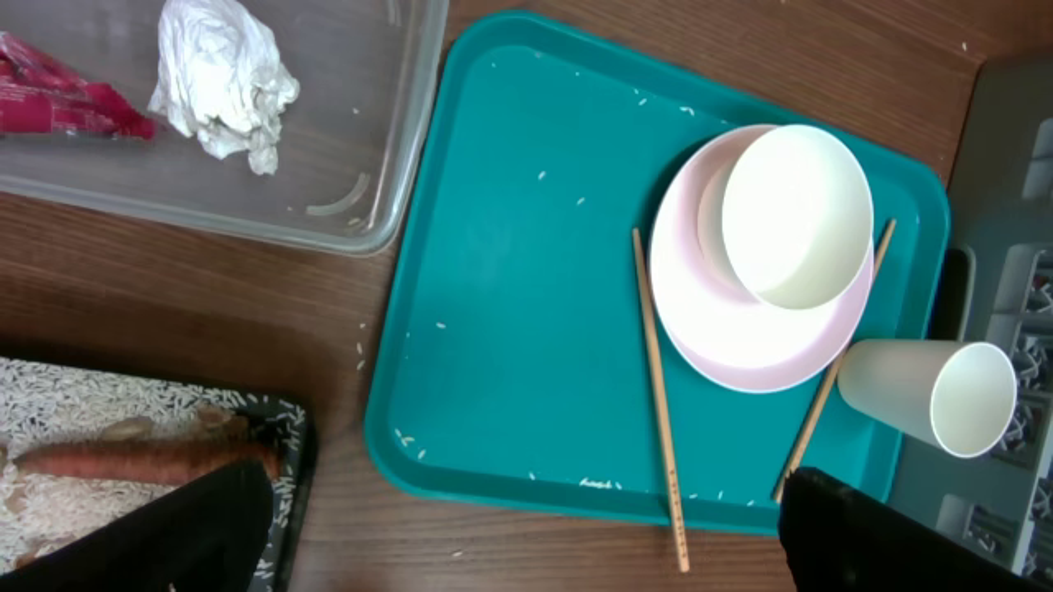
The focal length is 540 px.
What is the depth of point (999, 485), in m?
0.363
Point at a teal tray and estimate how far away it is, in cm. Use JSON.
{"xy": [510, 413], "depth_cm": 35.1}
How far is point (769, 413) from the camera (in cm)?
40.5
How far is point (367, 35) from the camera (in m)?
0.310
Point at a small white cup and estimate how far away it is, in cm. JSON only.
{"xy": [933, 387], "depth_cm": 33.7}
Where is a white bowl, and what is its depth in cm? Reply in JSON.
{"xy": [787, 249], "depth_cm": 38.9}
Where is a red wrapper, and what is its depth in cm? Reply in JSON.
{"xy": [53, 104], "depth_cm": 24.9}
